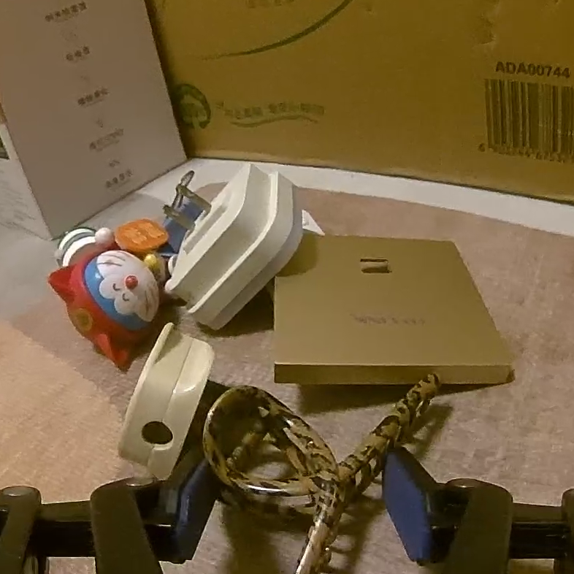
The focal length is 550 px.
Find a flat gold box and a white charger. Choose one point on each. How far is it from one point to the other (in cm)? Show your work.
Flat gold box: pixel (389, 320), depth ≈ 20.4 cm
White charger: pixel (235, 253), depth ≈ 21.7 cm
Gap in the image plane ≈ 6.5 cm
Depth gap = 21.7 − 20.4 = 1.3 cm
Straight-line distance = √(gap in the image plane² + depth gap²) = √(6.5² + 1.3²) = 6.6 cm
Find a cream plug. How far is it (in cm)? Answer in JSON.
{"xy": [166, 400], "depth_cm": 16.0}
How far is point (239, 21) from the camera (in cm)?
31.5
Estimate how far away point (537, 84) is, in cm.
24.4
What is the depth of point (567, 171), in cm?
26.5
